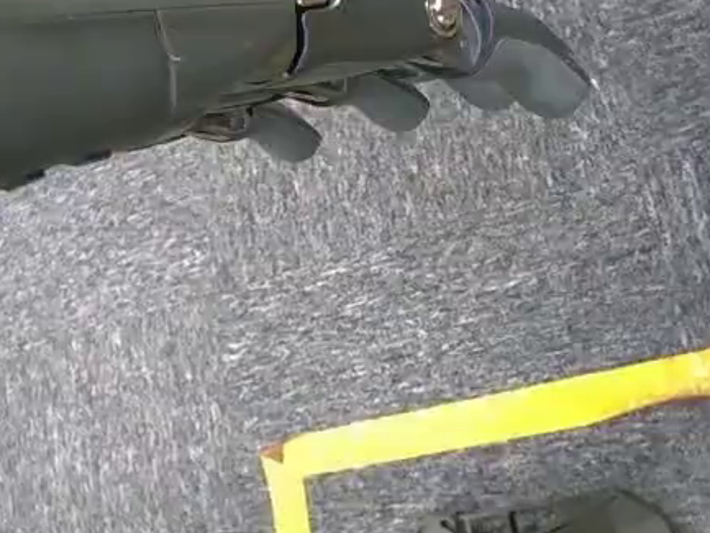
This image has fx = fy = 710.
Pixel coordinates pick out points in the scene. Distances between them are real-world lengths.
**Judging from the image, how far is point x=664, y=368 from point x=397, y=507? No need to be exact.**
27 cm

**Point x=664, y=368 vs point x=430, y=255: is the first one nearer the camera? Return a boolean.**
true

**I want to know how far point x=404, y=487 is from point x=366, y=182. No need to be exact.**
30 cm

